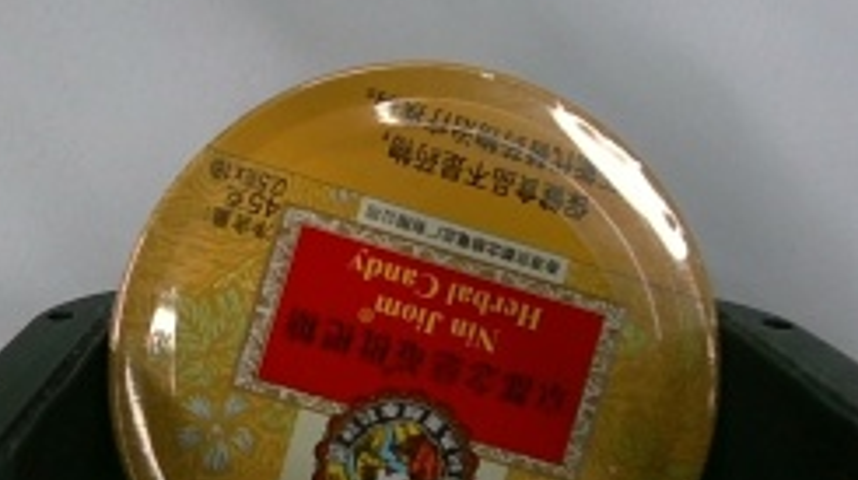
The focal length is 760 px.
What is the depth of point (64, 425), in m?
0.074
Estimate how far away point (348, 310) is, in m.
0.085
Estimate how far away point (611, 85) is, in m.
0.111
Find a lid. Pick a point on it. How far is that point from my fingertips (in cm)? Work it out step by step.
Where the fingertips would meet: at (387, 338), depth ≈ 11.2 cm
Lid: at (414, 327), depth ≈ 8.5 cm
Ahead = object depth - fingertip depth = 8.5 - 11.2 = -2.7 cm
Right of the fingertips ≈ 0.1 cm
Down from the fingertips ≈ -0.3 cm
Distance = √(ahead² + right² + down²) = √((-2.7)² + 0.1² + (-0.3)²) = 2.7 cm
